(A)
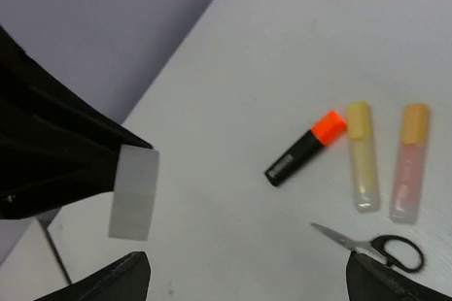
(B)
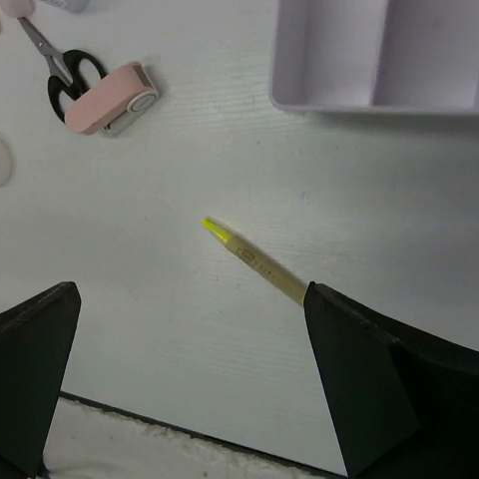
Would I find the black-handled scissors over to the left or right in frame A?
right
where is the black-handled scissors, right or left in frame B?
left
